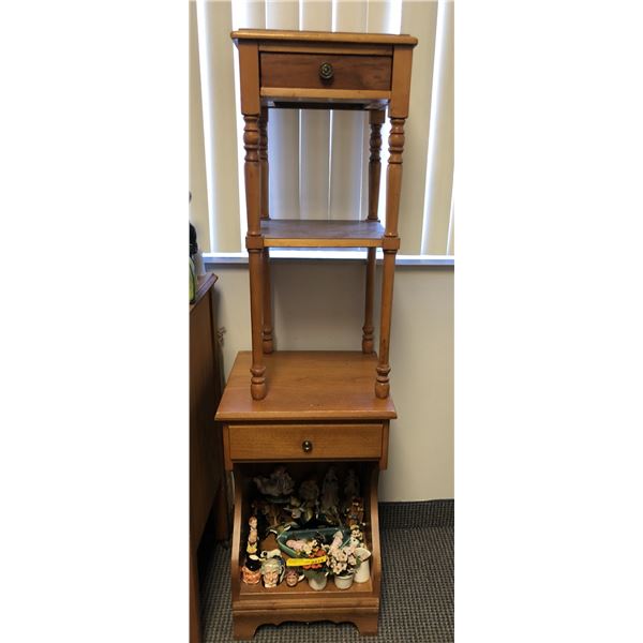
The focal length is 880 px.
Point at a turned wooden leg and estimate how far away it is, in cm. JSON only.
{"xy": [254, 251], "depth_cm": 190.8}
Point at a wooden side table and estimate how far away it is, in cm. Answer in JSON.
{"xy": [322, 87], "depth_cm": 183.4}
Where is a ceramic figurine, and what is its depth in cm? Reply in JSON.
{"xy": [330, 496], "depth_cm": 223.9}
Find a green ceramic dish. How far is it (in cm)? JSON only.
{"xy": [309, 537], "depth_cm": 212.3}
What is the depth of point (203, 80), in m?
2.091
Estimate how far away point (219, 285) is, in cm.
224.9
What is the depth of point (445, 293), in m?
2.271
